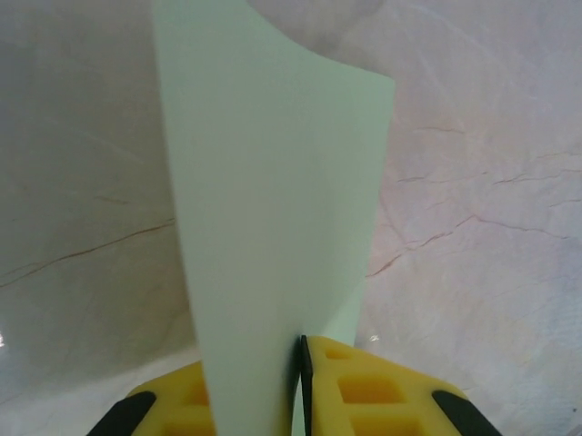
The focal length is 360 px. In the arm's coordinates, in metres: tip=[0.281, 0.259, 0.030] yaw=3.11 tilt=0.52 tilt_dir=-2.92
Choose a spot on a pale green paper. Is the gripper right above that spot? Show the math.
Pale green paper: at (277, 127)
Spot straight below the gripper: (273, 331)
Error right in the image ≈ 0.005 m
Error up in the image ≈ 0.056 m
Image right, in the arm's axes = (cos(yaw), sin(yaw)) = (cos(3.11), sin(3.11)) = (-1.000, 0.032)
Image up, in the arm's axes = (-sin(yaw), cos(yaw)) = (-0.032, -1.000)
Move = error right * image right + error up * image up = 0.005 * (-1.000, 0.032) + 0.056 * (-0.032, -1.000) = (-0.007, -0.056) m
Target = tip + move = (0.281, 0.259) + (-0.007, -0.056) = (0.274, 0.203) m
Distance to move = sqrt((-0.007)^2 + (-0.056)^2) = 0.056 m
Lined up (within 0.02 m)? 0.056 >= 0.02, so no
